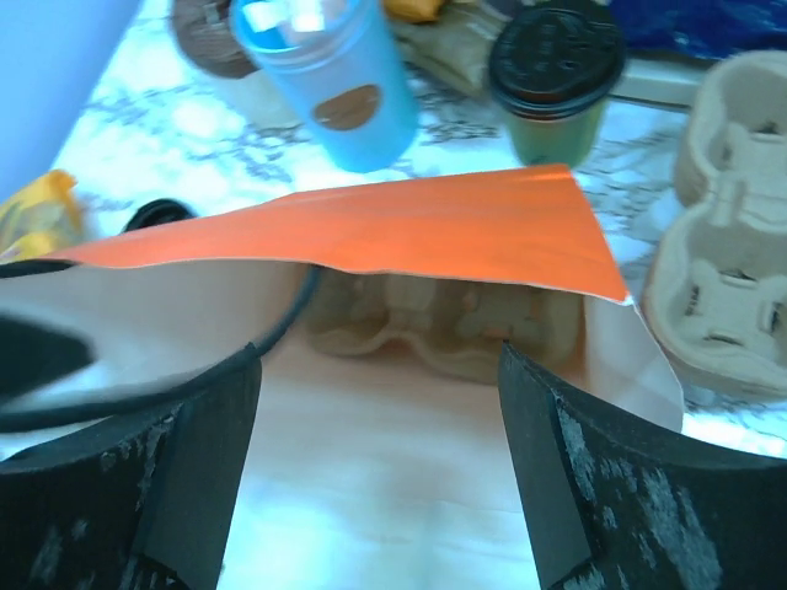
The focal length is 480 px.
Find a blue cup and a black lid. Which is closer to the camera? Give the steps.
Blue cup: pixel (340, 76), depth ≈ 35.3 cm
Black lid: pixel (558, 55), depth ≈ 30.8 cm
Compare the depths: 30.8 < 35.3
Closer: black lid
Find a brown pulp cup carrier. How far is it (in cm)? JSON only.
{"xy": [715, 301], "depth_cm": 30.3}
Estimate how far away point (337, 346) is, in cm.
38.2
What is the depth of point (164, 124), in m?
0.57
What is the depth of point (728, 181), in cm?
29.1
